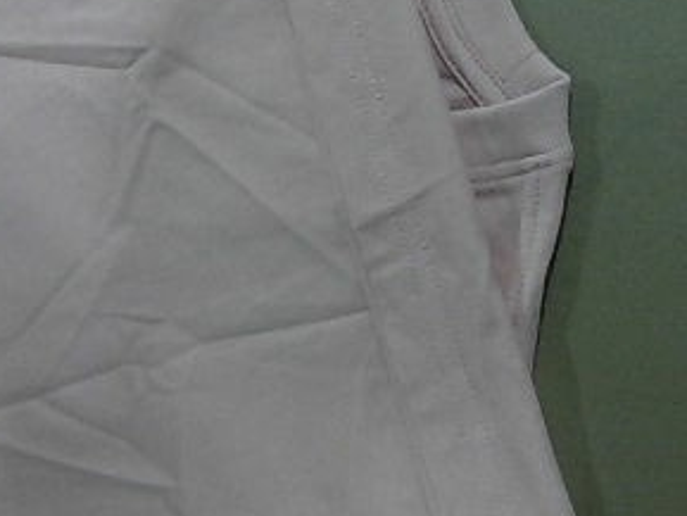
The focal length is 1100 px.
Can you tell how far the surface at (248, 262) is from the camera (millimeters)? ~329 mm
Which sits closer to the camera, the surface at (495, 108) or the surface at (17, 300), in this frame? The surface at (495, 108)
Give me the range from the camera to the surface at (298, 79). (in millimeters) ~324 mm
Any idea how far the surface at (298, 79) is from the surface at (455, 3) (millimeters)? ~52 mm
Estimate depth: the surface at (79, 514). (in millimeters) ~346 mm
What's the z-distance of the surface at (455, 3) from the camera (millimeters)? ~306 mm
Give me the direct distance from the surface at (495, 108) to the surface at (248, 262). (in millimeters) ~86 mm
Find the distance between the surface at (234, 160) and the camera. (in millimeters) ~331 mm
